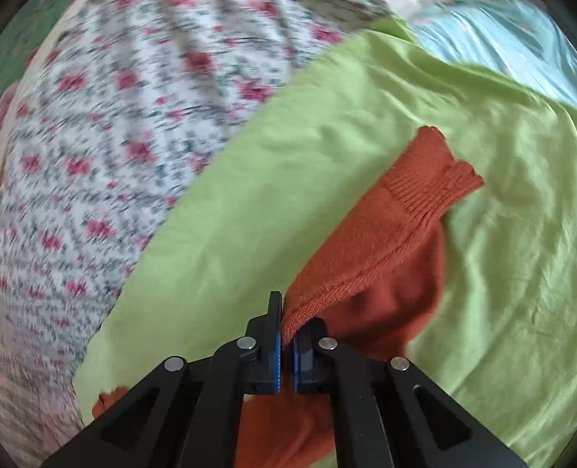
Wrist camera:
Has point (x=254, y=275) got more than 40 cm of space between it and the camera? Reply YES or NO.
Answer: NO
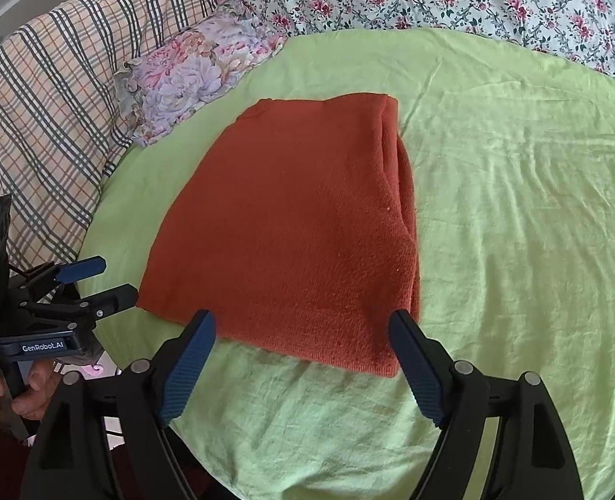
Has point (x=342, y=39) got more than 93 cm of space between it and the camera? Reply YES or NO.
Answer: NO
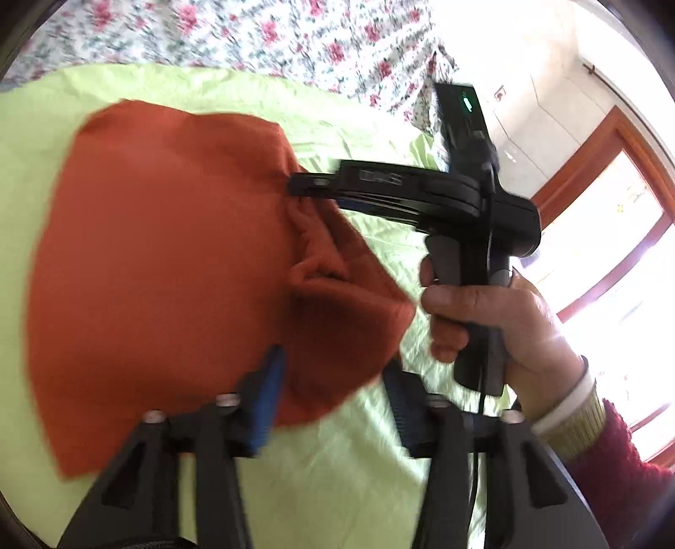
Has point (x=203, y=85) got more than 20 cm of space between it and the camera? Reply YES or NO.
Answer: YES
